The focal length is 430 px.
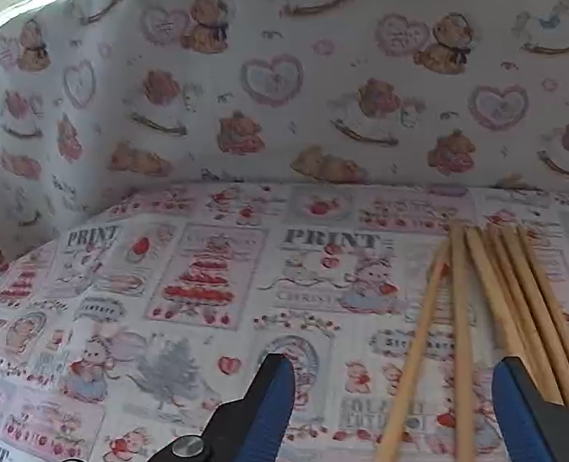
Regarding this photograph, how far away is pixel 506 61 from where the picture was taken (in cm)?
20.3

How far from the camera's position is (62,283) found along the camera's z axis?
26.2cm

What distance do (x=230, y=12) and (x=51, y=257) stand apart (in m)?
0.215

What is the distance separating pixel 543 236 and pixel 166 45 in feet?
0.830

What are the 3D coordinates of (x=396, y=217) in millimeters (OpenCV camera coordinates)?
(67, -8, 252)

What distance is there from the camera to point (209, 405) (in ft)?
0.573

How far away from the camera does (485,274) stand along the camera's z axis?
202 millimetres

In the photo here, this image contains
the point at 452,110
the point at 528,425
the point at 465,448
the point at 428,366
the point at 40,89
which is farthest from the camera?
the point at 40,89

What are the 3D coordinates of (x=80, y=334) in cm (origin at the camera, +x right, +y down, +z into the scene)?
(-11.3, 5.3, 21.0)

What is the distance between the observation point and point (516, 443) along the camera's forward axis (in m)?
0.081

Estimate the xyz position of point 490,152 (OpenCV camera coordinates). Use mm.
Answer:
(127, -51, 245)

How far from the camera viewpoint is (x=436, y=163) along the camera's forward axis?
0.847 feet

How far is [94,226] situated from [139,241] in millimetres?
58

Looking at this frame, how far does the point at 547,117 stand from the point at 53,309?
327 mm

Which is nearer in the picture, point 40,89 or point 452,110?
point 452,110

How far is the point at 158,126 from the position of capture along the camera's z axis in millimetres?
267

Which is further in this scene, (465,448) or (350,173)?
(350,173)

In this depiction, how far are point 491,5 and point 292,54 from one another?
0.361ft

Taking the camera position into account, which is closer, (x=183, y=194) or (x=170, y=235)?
(x=170, y=235)

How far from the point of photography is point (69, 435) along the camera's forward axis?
6.57 inches

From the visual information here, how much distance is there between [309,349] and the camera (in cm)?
19.1

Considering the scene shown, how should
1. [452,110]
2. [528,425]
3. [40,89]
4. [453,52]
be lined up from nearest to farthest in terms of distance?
[528,425] < [453,52] < [452,110] < [40,89]

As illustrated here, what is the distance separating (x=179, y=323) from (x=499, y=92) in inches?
8.49
